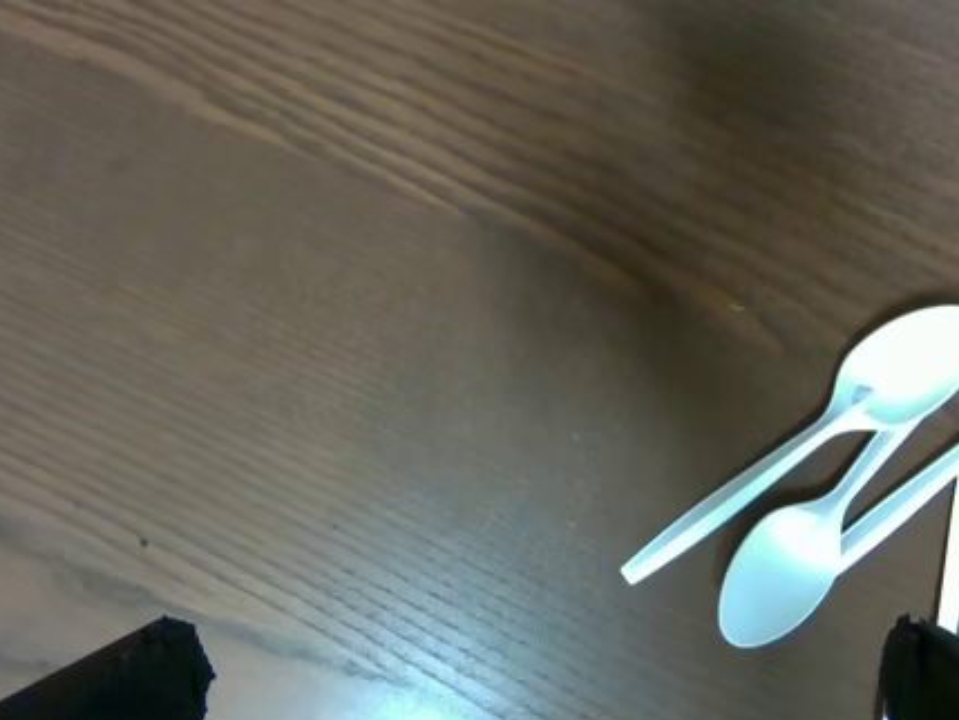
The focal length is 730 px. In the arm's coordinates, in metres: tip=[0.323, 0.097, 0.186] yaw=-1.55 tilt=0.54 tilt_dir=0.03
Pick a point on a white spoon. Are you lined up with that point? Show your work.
White spoon: pixel (910, 365)
Going straight down, the gripper lands at: (532, 529)
Offset right in the image ≈ 0.149 m
Offset up in the image ≈ 0.067 m
Image right, in the arm's axes = (cos(yaw), sin(yaw)) = (cos(-1.55), sin(-1.55)) = (0.021, -1.000)
Image up, in the arm's axes = (-sin(yaw), cos(yaw)) = (1.000, 0.021)
Move = offset right * image right + offset up * image up = 0.149 * (0.021, -1.000) + 0.067 * (1.000, 0.021) = (0.070, -0.148) m
Goal = tip + move = (0.323, 0.097) + (0.070, -0.148) = (0.393, -0.051) m
Length of the move = sqrt(0.070^2 + (-0.148)^2) = 0.164 m
Lined up (within 0.02 m)? 0.164 >= 0.02, so no
